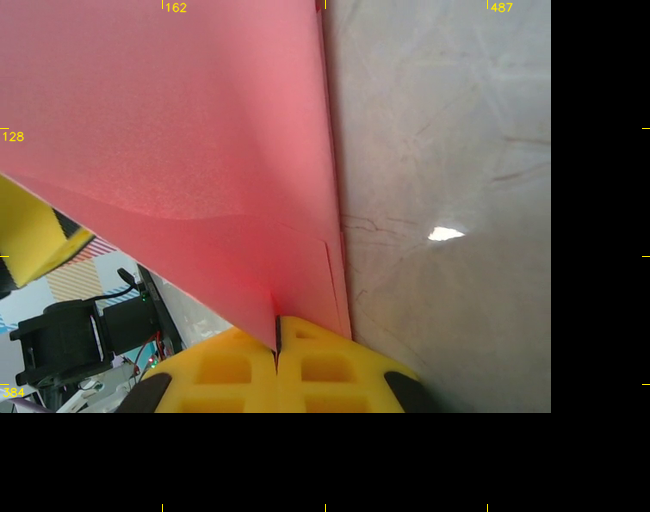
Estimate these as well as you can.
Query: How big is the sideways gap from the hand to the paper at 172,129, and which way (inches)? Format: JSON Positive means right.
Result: {"right_in": -0.9}
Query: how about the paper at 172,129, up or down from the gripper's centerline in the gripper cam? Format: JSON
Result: {"estimate": "up"}
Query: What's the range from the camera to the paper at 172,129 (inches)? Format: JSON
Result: {"estimate_in": 2.8}
